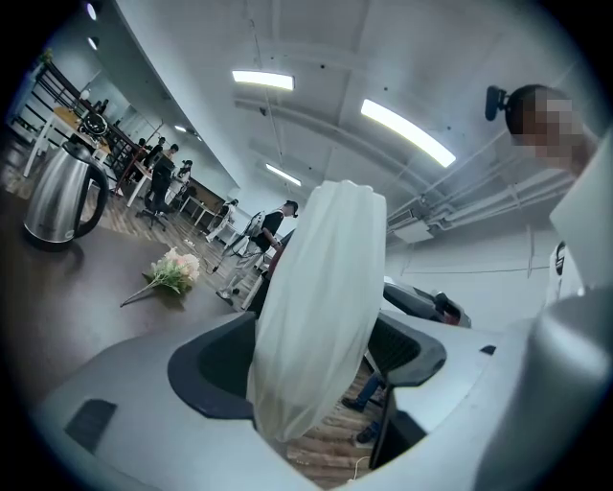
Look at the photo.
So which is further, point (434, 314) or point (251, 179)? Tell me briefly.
Farther: point (251, 179)
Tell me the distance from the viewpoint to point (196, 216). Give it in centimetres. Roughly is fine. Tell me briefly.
Maybe 463 cm.
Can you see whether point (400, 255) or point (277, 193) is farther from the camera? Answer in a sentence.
Point (277, 193) is more distant.
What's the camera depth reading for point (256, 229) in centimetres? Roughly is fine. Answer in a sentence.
Its depth is about 197 cm.
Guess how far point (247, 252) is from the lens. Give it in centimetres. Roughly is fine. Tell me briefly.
About 194 cm.
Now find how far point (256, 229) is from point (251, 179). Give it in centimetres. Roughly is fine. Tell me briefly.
About 390 cm, straight-line.
